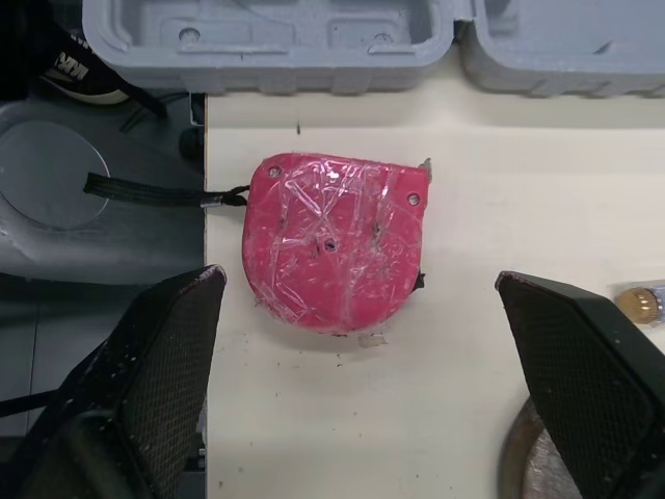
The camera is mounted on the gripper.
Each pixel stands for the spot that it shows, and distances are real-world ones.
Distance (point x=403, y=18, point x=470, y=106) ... 0.04 metres.
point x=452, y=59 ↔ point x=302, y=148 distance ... 0.07 metres.
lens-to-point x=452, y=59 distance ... 0.16 metres.
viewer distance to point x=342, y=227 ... 0.13 metres.
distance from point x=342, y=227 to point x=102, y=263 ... 0.18 metres.
